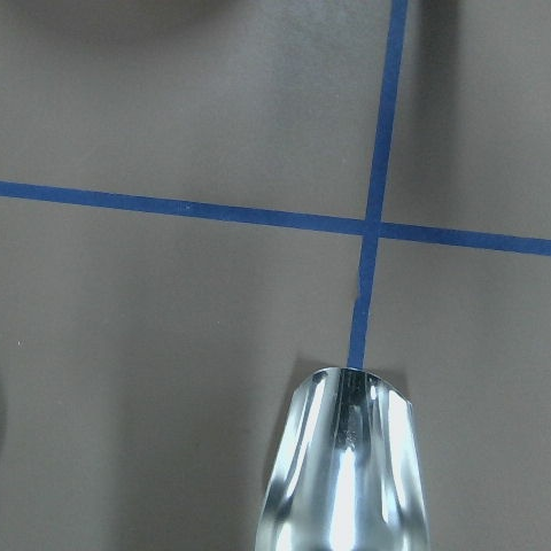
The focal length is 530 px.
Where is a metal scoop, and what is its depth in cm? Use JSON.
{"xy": [344, 493], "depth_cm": 31.0}
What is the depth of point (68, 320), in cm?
35.2
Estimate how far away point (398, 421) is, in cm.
32.2
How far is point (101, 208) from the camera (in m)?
0.35
